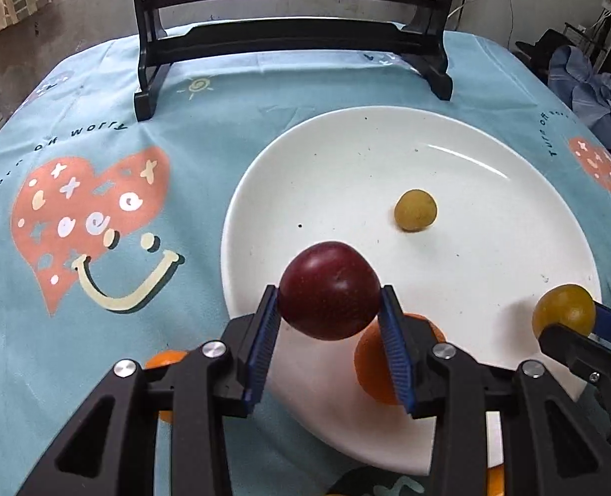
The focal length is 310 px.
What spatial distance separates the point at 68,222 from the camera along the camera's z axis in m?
0.176

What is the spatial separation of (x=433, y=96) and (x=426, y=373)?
34.6 cm

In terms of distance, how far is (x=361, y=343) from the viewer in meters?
0.130

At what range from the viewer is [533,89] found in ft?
1.116

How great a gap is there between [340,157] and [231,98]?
13.3 centimetres

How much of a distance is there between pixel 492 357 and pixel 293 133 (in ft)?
0.633

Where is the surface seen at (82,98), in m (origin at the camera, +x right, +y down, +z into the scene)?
(-0.283, -0.173, 0.270)

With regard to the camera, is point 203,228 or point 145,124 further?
point 145,124

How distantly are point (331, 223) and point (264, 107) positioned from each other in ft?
0.464

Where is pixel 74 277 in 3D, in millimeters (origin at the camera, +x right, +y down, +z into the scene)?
(-152, 24, 159)

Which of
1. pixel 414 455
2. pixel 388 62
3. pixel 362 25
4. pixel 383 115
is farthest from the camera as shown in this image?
pixel 388 62

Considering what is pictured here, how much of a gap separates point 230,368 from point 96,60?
506mm

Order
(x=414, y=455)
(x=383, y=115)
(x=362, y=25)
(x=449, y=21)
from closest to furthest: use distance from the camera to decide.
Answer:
1. (x=414, y=455)
2. (x=383, y=115)
3. (x=362, y=25)
4. (x=449, y=21)

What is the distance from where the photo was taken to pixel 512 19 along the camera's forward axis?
2.408 ft

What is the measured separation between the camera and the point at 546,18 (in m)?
0.691

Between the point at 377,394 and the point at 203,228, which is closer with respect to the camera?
the point at 377,394

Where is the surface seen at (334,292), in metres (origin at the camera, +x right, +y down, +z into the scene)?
(0.010, 0.016, 0.105)

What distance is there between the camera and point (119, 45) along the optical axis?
349 mm

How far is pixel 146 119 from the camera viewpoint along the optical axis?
0.250 m

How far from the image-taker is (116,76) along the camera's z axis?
11.79 inches

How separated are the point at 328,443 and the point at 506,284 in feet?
0.507

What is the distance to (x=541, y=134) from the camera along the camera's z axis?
273mm
